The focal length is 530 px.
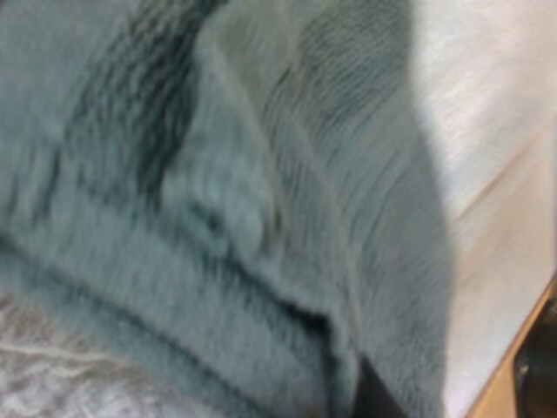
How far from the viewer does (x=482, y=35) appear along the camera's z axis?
0.975 ft

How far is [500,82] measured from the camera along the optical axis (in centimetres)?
32.3

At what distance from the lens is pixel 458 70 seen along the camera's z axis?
0.280 m

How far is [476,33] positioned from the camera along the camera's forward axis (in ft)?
0.956

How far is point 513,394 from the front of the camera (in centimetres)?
39.3

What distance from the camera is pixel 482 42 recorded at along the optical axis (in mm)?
298

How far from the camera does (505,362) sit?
0.381 m
